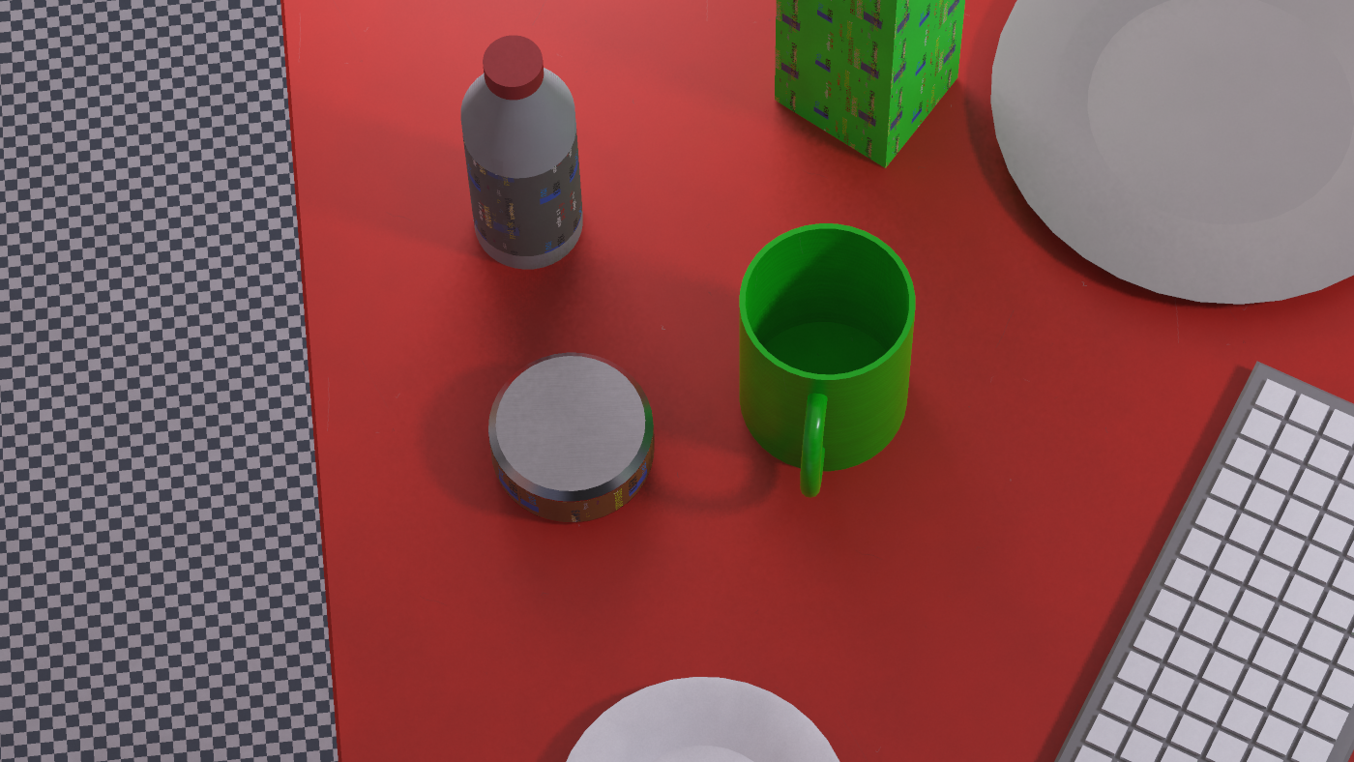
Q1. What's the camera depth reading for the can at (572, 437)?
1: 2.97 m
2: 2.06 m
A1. 2: 2.06 m

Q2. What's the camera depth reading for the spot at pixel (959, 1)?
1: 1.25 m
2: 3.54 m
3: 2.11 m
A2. 3: 2.11 m

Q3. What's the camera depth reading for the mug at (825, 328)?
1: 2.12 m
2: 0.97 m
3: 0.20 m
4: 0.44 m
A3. 1: 2.12 m

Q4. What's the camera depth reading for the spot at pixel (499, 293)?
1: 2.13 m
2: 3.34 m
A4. 1: 2.13 m

